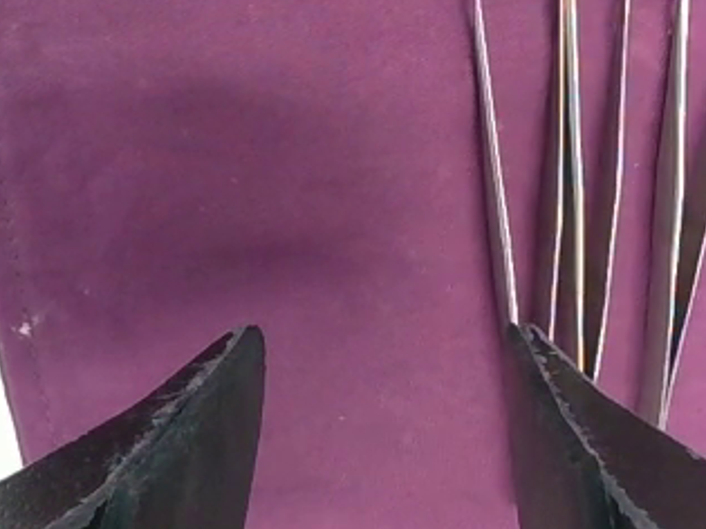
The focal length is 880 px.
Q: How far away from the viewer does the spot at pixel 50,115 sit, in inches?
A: approximately 6.1 in
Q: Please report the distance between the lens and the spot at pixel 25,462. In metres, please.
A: approximately 0.186 m
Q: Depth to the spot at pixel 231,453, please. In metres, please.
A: approximately 0.125 m
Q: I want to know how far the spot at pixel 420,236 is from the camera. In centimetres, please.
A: approximately 18.1 cm
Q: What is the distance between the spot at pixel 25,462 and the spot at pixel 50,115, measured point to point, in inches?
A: approximately 2.9 in
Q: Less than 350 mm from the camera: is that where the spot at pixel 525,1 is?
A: yes
